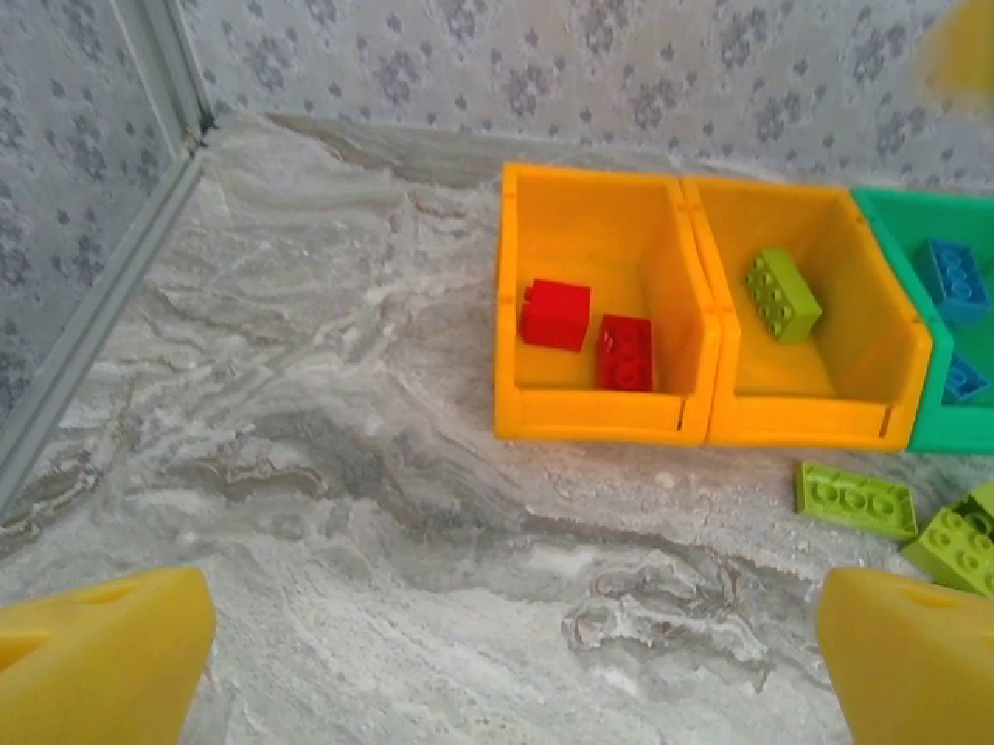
[request] How much approach distance remains between the fingertips and the green bin near (x=948, y=427)? Answer in a sentence.
[reply] That'd be 9.3 in.
[request] my fingertips and the single lime green lego near (x=780, y=294): how far apart? Tell me briefly.
[reply] roughly 15.2 in
[request] Where is the green bin near (x=948, y=427) left-right relative to the gripper fingers, and how far? Tell me briefly.
[reply] Approximately 9.9 in to the right.
